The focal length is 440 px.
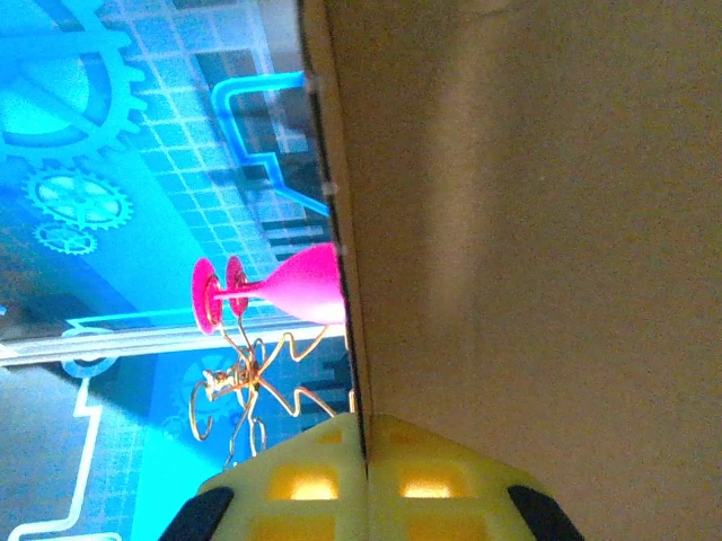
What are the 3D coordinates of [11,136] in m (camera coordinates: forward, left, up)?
(0.479, 0.385, 0.152)

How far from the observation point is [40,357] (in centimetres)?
90.8

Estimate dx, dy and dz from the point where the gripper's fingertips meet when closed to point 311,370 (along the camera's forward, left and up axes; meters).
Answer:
(0.783, 0.102, -0.154)

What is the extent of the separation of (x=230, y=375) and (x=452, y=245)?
0.43m

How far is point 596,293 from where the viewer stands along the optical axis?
114 mm

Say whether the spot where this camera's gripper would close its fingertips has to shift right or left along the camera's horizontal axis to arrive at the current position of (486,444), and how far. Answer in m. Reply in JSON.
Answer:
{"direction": "right", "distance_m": 0.035}

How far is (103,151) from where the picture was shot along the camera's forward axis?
0.51m

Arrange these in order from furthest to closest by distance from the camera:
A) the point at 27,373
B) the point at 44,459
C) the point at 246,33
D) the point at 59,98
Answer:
the point at 27,373
the point at 44,459
the point at 59,98
the point at 246,33

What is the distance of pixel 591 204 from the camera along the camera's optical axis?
103 millimetres

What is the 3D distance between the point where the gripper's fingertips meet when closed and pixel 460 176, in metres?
0.06

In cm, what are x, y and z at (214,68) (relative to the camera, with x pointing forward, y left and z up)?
(42.4, 14.3, 20.1)

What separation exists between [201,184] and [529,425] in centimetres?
52.7

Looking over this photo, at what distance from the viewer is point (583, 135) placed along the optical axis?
0.09m

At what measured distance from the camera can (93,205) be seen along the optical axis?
1.914 feet

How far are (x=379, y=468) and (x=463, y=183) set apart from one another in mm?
60

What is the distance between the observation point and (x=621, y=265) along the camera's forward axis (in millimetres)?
112

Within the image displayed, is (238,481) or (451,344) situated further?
(451,344)

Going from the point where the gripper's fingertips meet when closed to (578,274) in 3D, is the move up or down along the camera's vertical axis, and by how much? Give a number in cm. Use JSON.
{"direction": "up", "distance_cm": 3.5}

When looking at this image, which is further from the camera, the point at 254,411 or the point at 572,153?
the point at 254,411

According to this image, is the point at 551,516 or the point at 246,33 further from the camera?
the point at 246,33

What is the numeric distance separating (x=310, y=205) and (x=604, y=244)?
20.87 inches

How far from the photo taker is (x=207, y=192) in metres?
0.58

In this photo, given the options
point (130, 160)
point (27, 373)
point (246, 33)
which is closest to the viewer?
point (246, 33)

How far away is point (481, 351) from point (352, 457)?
0.06 metres

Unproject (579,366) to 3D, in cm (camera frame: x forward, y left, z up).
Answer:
(12.5, -6.2, -2.6)

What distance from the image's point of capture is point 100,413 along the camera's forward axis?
857mm

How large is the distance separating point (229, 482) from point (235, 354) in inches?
34.73
